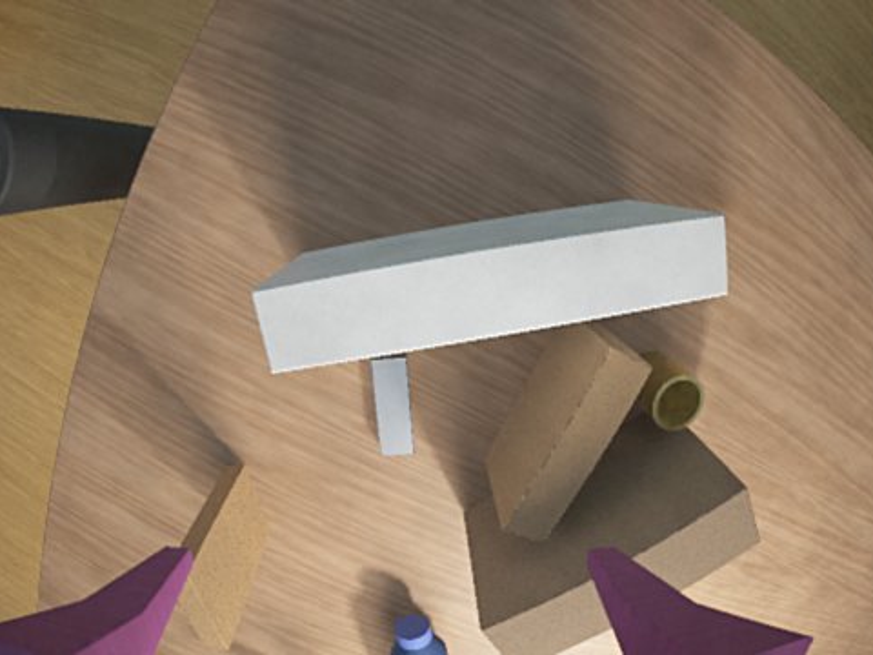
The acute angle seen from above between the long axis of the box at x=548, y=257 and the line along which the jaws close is 10°.
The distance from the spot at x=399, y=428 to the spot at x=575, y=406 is 13.0 cm.
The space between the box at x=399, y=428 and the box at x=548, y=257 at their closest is 3.8 cm.
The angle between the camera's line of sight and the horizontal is 74°.
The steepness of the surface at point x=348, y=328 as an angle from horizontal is 0°.
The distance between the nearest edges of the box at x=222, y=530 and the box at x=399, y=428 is 10.5 cm.
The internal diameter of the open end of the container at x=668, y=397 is 3.3 cm.
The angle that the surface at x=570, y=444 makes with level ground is 1°.
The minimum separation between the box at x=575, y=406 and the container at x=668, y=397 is 3.4 cm.
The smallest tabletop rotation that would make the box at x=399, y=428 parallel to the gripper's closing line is 86°.
